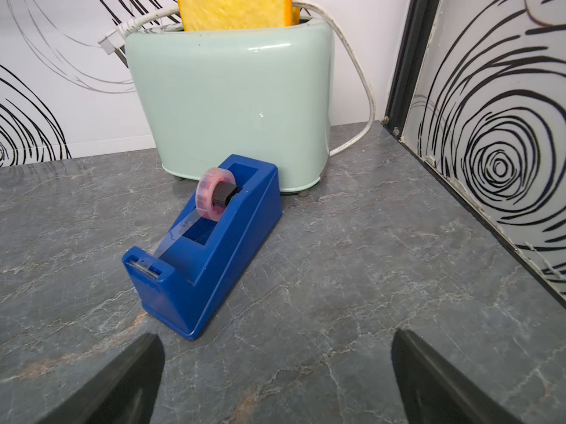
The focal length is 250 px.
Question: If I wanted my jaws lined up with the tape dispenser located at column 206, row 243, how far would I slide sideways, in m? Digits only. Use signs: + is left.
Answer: +0.059

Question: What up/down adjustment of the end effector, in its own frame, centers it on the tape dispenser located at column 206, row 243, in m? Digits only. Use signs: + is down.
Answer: +0.027

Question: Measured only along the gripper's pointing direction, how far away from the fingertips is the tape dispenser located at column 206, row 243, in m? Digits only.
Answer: 0.101

